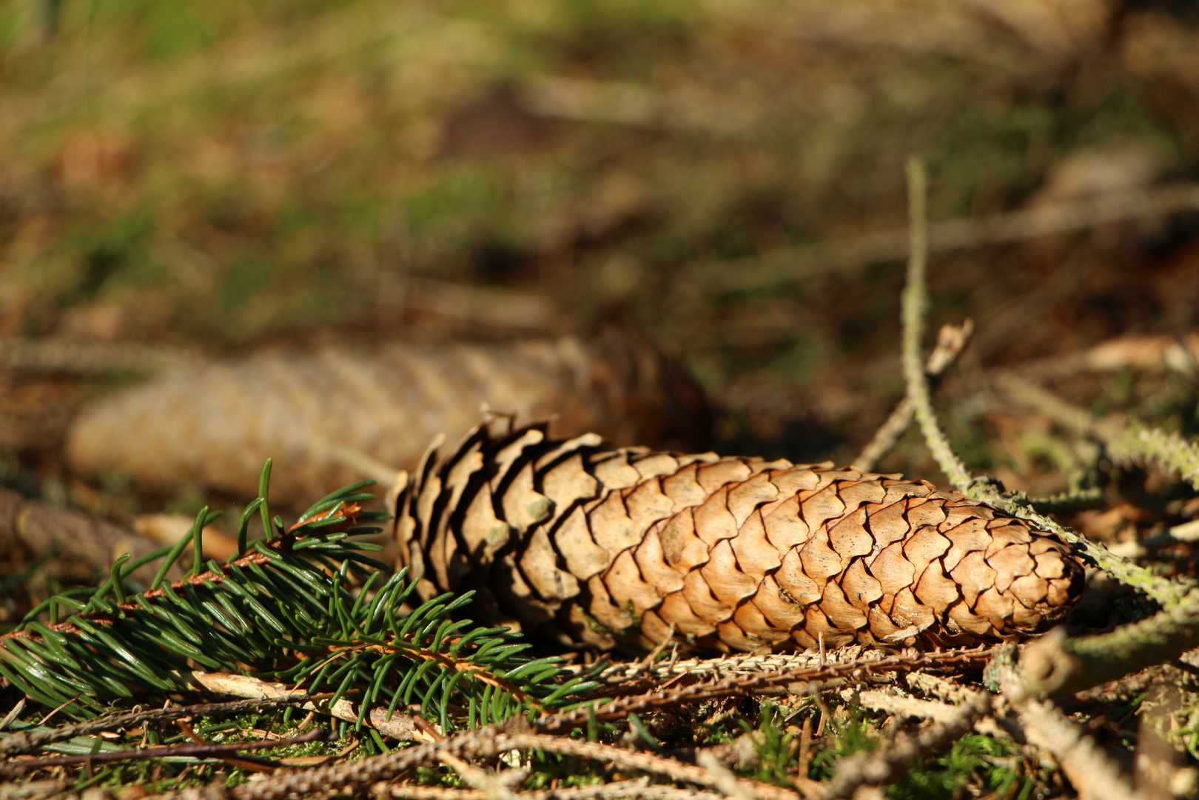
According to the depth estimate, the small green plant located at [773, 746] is seven inches from the camera.
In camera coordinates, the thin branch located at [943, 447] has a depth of eight inches.
